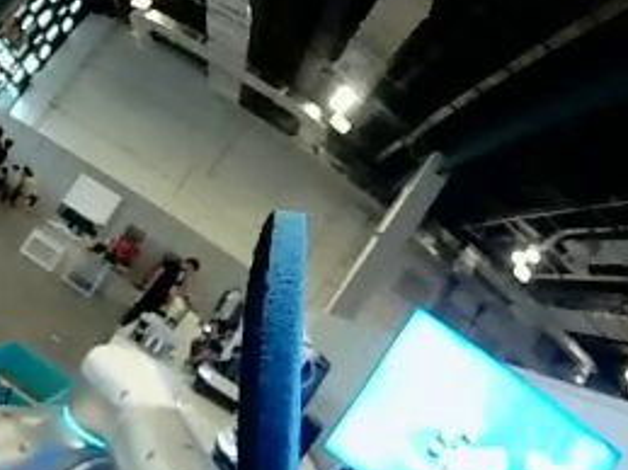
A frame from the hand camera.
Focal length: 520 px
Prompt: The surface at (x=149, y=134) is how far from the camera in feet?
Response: 29.0

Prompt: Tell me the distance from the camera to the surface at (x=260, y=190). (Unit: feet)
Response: 28.7

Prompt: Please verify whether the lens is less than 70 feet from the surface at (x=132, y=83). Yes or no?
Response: Yes

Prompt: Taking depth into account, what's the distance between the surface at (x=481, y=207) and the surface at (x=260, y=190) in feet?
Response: 12.2

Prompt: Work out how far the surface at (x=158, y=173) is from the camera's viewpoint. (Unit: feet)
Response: 28.4

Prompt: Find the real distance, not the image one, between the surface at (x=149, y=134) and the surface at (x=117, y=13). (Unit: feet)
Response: 10.3

